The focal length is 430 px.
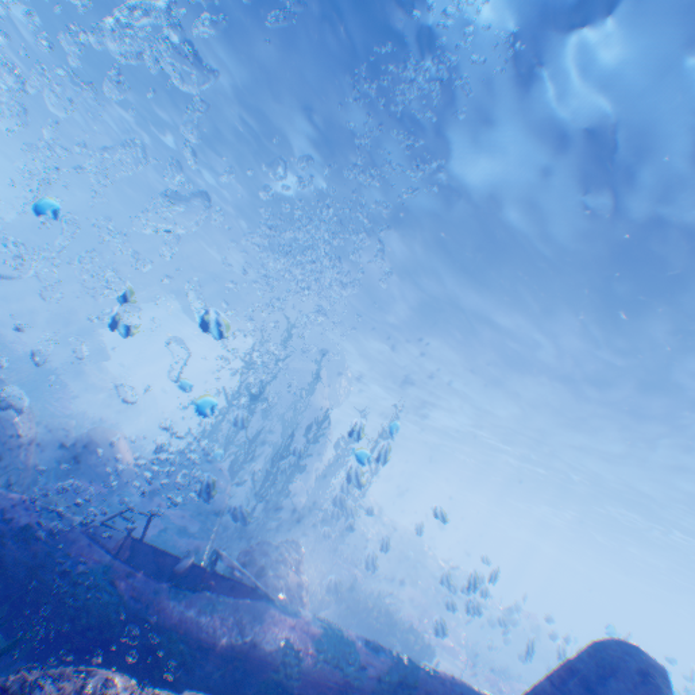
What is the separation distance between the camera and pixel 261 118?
14.3 metres

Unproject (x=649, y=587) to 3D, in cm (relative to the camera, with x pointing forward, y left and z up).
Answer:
(5182, -3445, -2749)

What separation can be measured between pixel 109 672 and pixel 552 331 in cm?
1721

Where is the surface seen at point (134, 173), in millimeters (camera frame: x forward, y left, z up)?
(22803, 11650, 9496)

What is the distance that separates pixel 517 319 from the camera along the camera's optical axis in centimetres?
1744

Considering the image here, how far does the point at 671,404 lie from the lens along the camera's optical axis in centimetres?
1750

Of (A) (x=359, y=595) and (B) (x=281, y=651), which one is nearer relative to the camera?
(B) (x=281, y=651)

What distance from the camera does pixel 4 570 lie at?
4794mm

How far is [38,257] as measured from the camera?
27913 millimetres

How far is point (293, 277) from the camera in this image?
24536 mm

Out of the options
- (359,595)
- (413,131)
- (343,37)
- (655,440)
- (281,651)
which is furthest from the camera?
(655,440)

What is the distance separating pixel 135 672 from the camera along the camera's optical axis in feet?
15.5

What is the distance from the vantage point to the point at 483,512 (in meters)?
65.2

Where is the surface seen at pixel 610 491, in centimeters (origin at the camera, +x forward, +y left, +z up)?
(2979, -1734, -955)

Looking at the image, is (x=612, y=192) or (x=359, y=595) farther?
(x=359, y=595)

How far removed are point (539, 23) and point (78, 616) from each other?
39.4 feet

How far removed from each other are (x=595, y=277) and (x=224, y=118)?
13493mm

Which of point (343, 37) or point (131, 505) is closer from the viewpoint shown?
point (131, 505)

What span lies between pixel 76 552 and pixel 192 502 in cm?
476

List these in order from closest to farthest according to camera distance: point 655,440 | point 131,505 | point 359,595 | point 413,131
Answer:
point 131,505, point 413,131, point 359,595, point 655,440

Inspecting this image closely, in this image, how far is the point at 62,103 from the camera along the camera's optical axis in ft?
65.3

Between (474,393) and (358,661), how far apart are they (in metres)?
22.6

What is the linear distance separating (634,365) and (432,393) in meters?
14.7
